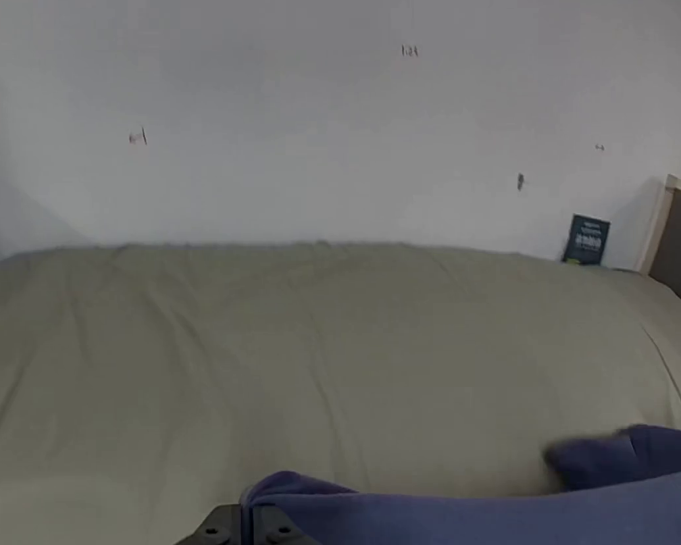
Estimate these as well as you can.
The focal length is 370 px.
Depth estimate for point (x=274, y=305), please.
Approx. 602 millimetres.

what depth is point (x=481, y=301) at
Approx. 696 millimetres.

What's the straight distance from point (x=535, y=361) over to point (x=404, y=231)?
Approx. 524 millimetres.

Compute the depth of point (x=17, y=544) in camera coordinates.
Approx. 184 millimetres.

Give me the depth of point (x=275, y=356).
Approx. 485 millimetres.

